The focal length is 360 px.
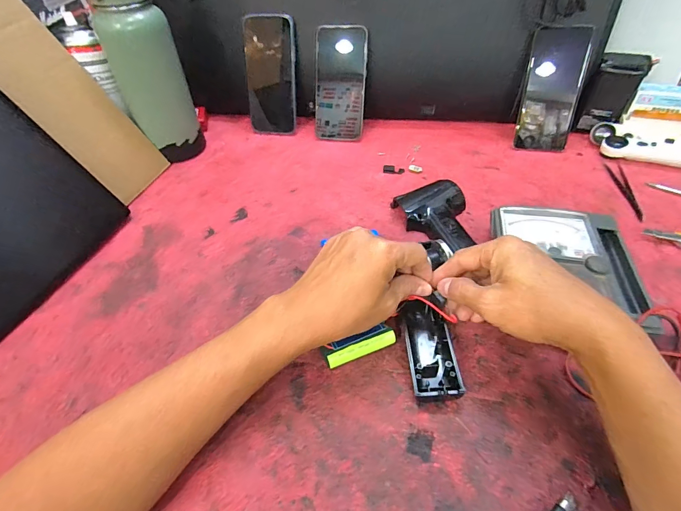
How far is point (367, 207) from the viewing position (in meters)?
0.471

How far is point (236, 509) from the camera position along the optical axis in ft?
0.805

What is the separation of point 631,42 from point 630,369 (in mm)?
565

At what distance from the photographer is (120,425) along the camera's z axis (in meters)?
0.231

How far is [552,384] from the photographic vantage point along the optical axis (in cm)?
30.3

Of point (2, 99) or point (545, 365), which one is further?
point (2, 99)

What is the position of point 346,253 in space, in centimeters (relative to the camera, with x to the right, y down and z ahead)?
(0.5, -0.2, 27.9)

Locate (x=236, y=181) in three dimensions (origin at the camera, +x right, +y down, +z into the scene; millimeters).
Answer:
(-149, -106, 518)

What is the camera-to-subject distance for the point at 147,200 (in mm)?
498

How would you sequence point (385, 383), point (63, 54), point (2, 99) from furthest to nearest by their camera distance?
point (63, 54), point (2, 99), point (385, 383)

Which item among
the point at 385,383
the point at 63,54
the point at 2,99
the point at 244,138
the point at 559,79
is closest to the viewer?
the point at 385,383

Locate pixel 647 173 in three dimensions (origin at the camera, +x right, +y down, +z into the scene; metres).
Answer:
(0.414, -0.111, 0.487)

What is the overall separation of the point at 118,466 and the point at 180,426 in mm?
40

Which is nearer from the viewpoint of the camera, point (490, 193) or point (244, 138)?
point (490, 193)

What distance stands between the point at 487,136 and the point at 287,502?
54.7 cm

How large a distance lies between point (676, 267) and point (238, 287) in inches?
17.92

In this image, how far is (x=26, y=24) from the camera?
0.427 m

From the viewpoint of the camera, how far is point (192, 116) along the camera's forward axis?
55.6cm

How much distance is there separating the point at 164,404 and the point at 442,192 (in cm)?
36.4

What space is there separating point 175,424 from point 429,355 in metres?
0.207

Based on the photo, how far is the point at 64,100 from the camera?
42.8cm

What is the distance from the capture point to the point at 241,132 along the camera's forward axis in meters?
0.622
